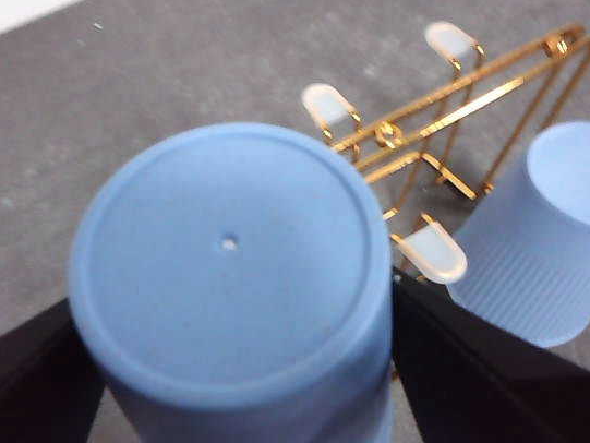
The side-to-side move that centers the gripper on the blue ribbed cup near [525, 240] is 127 millimeters to the right.
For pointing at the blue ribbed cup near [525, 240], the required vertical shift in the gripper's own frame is down.
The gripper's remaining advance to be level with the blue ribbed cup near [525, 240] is 92 millimeters.
